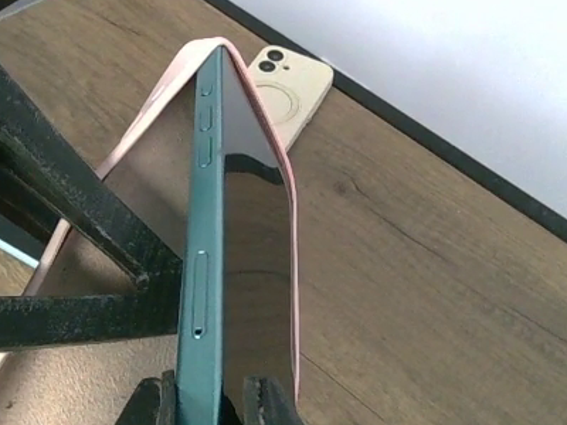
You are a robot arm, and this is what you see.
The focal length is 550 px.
depth reading for pixel (450,274): 438 millimetres
greater camera distance (pixel (330,284), pixel (78,329)): pixel (330,284)
pixel (43,152) ↔ pixel (330,284) distance: 324 millimetres
camera depth of pixel (424,231): 458 millimetres
closer to viewer pixel (408,203) vs pixel (186,326): pixel (186,326)
